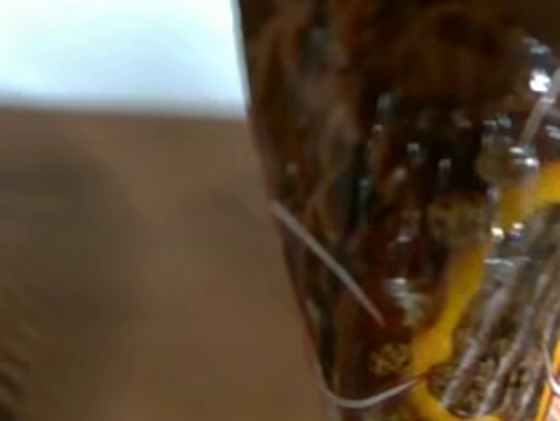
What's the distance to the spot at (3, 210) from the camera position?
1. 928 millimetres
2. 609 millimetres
2. 609 millimetres

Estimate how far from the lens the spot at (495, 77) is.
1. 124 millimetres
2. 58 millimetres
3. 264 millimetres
2. 58 millimetres

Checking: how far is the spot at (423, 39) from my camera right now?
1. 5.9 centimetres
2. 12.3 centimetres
1. 5.9 centimetres

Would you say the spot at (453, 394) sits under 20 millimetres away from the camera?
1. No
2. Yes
1. No

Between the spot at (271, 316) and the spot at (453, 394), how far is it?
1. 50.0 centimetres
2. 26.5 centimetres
1. 50.0 centimetres

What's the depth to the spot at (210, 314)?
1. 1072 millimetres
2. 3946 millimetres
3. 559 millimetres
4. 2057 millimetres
3. 559 millimetres

